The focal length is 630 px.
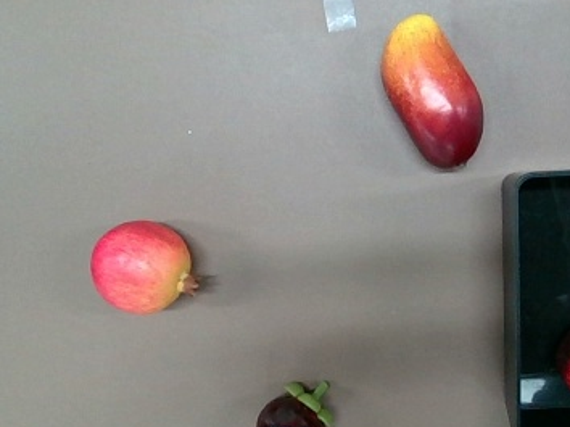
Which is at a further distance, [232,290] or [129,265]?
[232,290]

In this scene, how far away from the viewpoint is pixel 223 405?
23.20 inches

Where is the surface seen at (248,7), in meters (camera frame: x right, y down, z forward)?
(-0.028, -0.168, 0.529)

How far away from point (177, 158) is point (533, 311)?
0.34m

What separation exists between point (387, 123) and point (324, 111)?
0.05 m

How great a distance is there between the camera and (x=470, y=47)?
506mm

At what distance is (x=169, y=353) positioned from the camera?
589 mm

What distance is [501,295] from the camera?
0.54m

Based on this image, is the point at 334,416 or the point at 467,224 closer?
the point at 467,224

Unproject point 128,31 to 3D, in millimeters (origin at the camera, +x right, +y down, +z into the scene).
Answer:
(-127, -150, 549)

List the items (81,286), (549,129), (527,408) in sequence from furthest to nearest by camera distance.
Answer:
(81,286)
(527,408)
(549,129)

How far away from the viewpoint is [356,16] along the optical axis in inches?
20.32

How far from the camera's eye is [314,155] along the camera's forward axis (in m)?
0.54

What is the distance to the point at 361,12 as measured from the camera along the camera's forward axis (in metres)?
0.52

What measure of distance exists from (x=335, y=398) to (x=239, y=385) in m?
0.09

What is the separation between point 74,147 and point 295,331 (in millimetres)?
249

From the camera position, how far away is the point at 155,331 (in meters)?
0.59

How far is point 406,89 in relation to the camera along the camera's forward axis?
0.47 meters

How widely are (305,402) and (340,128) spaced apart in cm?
23.9

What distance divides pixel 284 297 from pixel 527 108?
0.27 meters

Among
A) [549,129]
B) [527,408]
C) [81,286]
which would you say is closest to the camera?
[549,129]

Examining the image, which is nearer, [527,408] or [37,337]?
[527,408]

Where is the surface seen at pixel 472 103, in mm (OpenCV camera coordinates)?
(143, -84, 468)
